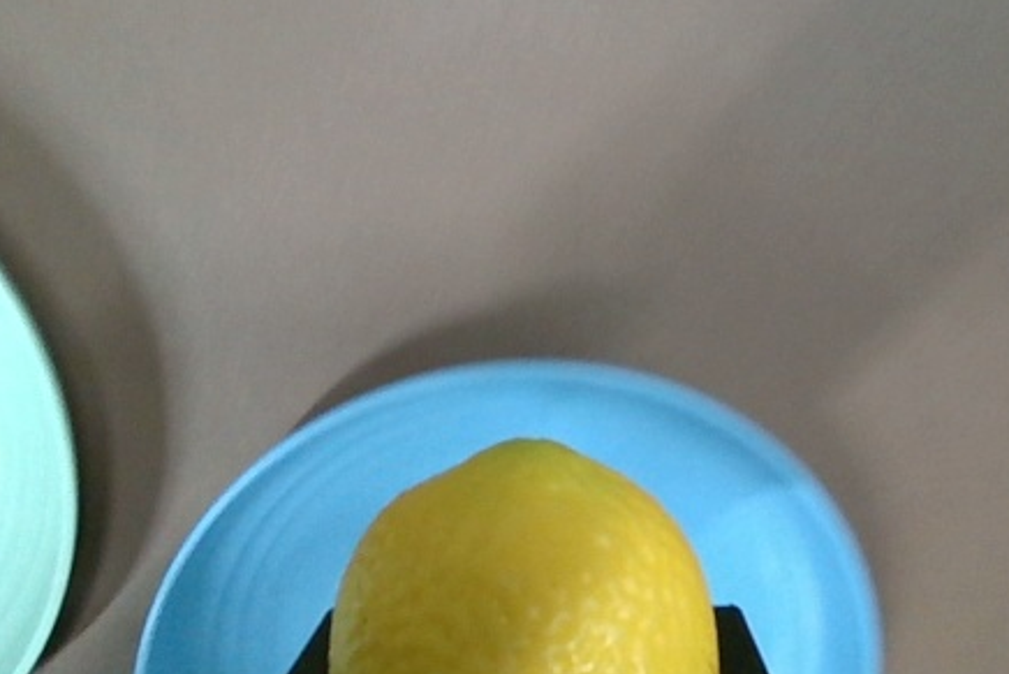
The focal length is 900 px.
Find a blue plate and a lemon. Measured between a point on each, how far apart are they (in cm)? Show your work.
Blue plate: at (248, 589), depth ≈ 23.0 cm
Lemon: at (526, 645), depth ≈ 12.7 cm
Difference across the image ≈ 8.3 cm
Depth difference = 23.0 − 12.7 = 10.3 cm
Total distance = √(difference across the image² + depth difference²) = √(8.3² + 10.3²) = 13.2 cm
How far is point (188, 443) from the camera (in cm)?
22.9
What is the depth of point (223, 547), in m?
0.222
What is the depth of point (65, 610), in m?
0.238
